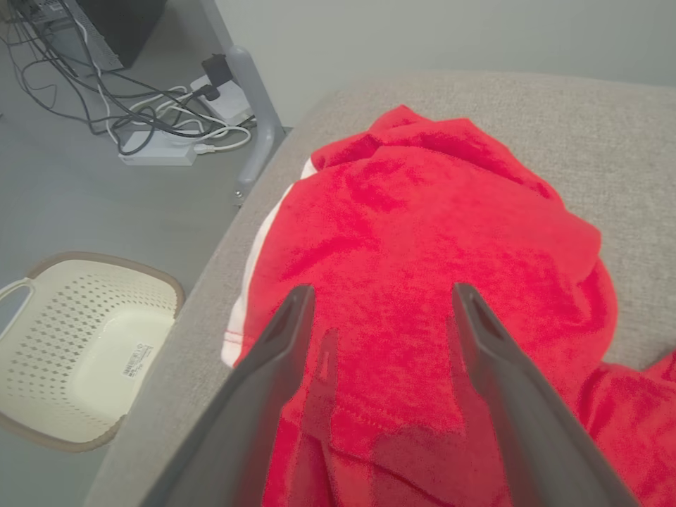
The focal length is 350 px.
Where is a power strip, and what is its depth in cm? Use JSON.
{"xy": [158, 133], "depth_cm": 91.0}
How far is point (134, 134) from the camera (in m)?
0.928
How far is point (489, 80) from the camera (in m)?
0.283
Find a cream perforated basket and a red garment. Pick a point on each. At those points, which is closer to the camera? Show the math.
Cream perforated basket: pixel (72, 345), depth ≈ 57.9 cm
Red garment: pixel (433, 239), depth ≈ 14.0 cm
Compare the depths: 14.0 < 57.9
Closer: red garment
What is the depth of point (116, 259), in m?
0.526
